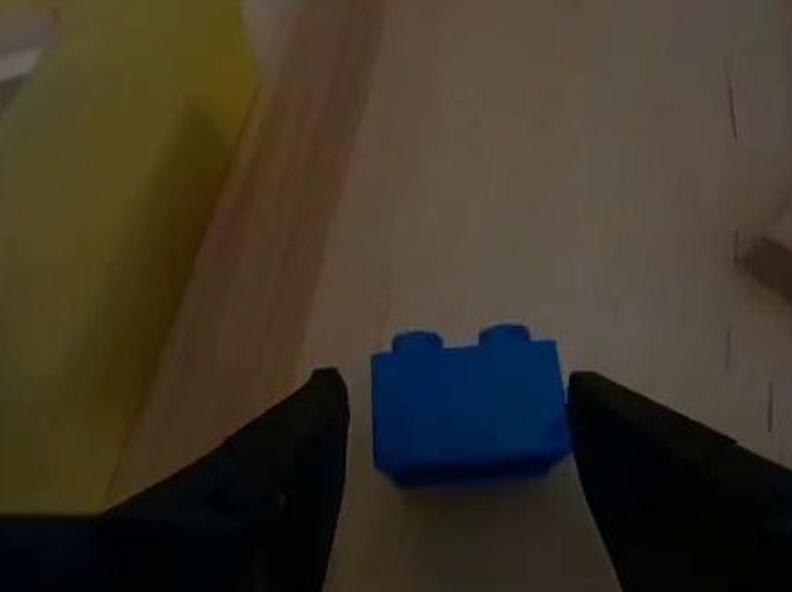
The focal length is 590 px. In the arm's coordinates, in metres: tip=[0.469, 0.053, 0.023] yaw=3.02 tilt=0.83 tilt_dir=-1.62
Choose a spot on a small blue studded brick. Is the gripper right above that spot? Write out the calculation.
Small blue studded brick: pixel (468, 404)
Where the gripper would land: (467, 402)
Error right in the image ≈ -0.001 m
Error up in the image ≈ -0.004 m
Image right, in the arm's axes = (cos(yaw), sin(yaw)) = (cos(3.02), sin(3.02)) = (-0.993, 0.121)
Image up, in the arm's axes = (-sin(yaw), cos(yaw)) = (-0.121, -0.993)
Move = error right × image right + error up × image up = -0.001 × (-0.993, 0.121) + (-0.004) × (-0.121, -0.993) = (0.001, 0.004) m
Goal = tip + move = (0.469, 0.053) + (0.001, 0.004) = (0.470, 0.057) m
Length of the move = √(0.001² + 0.004²) = 0.004 m
Lined up (within 0.02 m)? 0.004 < 0.02, so yes
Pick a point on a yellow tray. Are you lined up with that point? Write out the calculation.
Yellow tray: pixel (46, 279)
Where the gripper would land: (467, 402)
Error right in the image ≈ -0.068 m
Error up in the image ≈ 0.014 m
Image right, in the arm's axes = (cos(yaw), sin(yaw)) = (cos(3.02), sin(3.02)) = (-0.993, 0.121)
Image up, in the arm's axes = (-sin(yaw), cos(yaw)) = (-0.121, -0.993)
Move = error right × image right + error up × image up = -0.068 × (-0.993, 0.121) + 0.014 × (-0.121, -0.993) = (0.066, -0.022) m
Goal = tip + move = (0.469, 0.053) + (0.066, -0.022) = (0.535, 0.031) m
Length of the move = √(0.066² + (-0.022)²) = 0.070 m
Lined up (within 0.02 m)? 0.070 ≥ 0.02, so no
